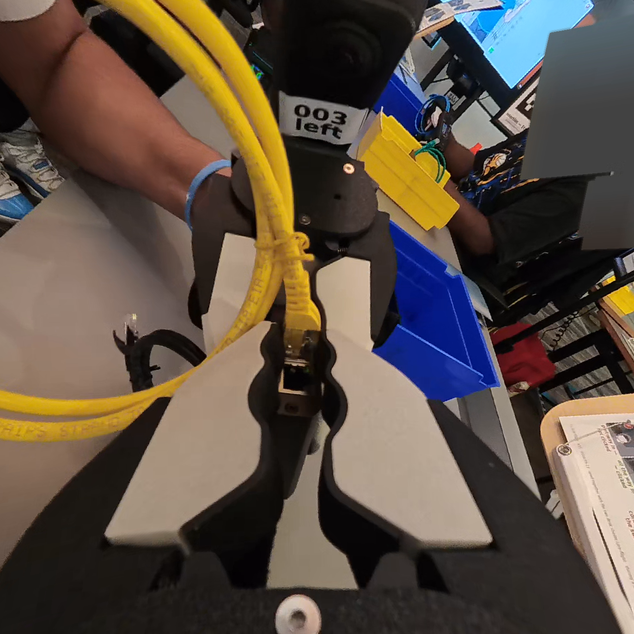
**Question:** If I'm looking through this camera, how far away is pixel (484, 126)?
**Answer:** ~4.308 m

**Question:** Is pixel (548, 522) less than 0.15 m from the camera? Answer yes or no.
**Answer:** yes

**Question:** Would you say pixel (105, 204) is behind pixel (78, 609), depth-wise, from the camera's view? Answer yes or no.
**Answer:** yes

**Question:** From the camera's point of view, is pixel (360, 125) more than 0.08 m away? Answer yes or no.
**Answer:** yes

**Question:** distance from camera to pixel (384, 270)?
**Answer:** ~0.184 m

